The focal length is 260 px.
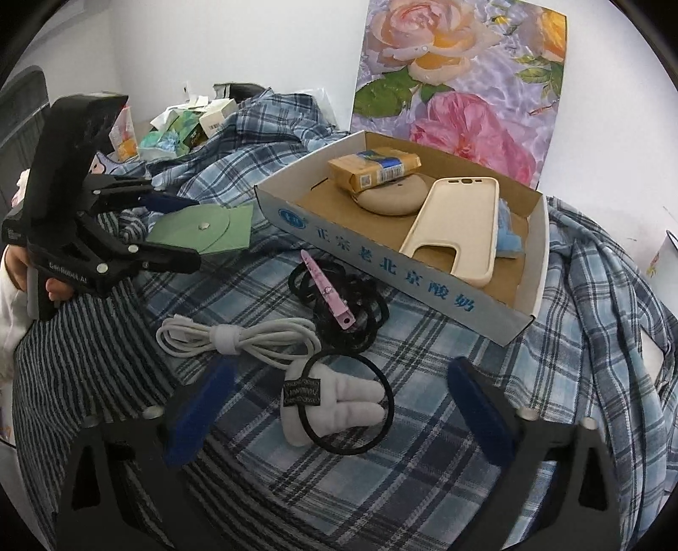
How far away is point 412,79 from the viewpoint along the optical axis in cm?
26.7

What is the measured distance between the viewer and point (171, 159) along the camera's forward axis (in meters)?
0.338

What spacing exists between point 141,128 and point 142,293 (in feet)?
4.607

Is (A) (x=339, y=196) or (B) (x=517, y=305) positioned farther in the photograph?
(A) (x=339, y=196)

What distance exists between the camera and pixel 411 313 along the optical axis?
170mm

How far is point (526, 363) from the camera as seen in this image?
132mm

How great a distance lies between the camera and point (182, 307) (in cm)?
18.0

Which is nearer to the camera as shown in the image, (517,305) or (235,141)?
(517,305)

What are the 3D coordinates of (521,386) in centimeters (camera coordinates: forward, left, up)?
(12.3, -11.4, -6.5)

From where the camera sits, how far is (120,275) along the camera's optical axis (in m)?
0.110

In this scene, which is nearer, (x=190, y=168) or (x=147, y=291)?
(x=147, y=291)

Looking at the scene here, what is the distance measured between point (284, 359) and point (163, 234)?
0.135 meters

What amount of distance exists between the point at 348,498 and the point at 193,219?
0.219 metres

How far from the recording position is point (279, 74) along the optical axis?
43.7 cm

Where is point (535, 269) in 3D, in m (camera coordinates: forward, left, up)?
(0.154, -0.147, 0.010)

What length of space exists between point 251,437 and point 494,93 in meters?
0.400

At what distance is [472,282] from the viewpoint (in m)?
0.151

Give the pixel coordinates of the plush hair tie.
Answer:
(335, 399)
